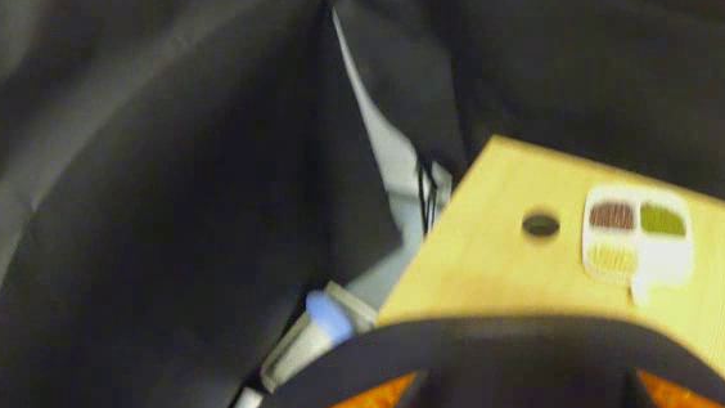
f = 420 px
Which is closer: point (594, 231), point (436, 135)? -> point (594, 231)
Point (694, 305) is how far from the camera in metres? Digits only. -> 0.394
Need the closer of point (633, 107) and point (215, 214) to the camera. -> point (633, 107)
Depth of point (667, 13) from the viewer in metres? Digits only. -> 0.359
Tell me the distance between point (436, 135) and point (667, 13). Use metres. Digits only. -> 0.744
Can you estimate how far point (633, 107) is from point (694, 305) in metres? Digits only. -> 0.356
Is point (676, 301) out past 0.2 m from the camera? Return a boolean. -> true
